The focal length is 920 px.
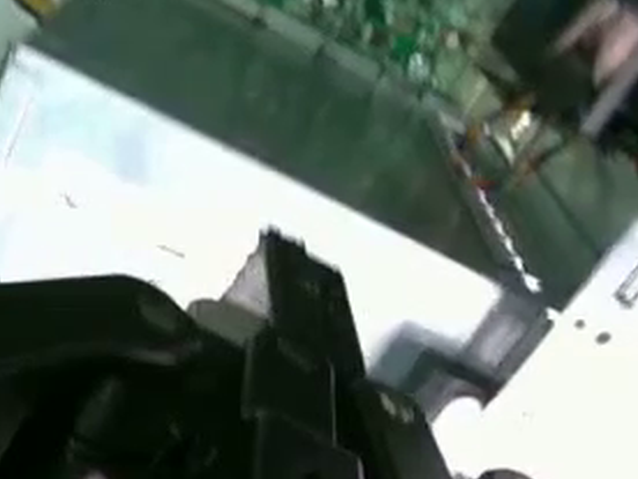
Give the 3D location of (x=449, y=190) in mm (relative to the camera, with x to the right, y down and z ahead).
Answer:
(38, -14, 279)

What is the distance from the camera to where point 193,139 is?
0.693ft

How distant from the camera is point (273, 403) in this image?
0.352 ft

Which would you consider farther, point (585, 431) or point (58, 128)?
point (585, 431)

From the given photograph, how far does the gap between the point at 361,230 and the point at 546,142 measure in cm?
9.5

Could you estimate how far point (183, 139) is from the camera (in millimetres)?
211

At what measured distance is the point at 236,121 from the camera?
9.15 inches

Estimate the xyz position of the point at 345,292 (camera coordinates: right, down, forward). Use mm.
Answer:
(4, 9, 156)

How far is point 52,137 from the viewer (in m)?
0.208

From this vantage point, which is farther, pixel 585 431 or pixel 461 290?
pixel 585 431

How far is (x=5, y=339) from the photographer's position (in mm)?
96

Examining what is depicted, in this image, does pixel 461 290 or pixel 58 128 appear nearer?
pixel 58 128

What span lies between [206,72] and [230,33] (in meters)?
0.059

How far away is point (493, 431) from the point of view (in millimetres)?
234

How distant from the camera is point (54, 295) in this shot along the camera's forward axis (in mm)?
109

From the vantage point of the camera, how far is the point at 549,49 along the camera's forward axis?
26.5 centimetres

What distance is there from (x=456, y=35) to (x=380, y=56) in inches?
1.09

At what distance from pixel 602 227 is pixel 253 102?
0.327ft

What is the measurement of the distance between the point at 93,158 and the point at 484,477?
126mm

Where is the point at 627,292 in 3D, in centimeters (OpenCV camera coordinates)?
(7.0, 1.3, 21.8)

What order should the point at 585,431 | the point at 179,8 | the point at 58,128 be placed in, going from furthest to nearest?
1. the point at 585,431
2. the point at 179,8
3. the point at 58,128

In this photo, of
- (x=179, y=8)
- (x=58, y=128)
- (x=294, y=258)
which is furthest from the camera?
(x=179, y=8)

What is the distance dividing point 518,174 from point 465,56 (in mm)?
81
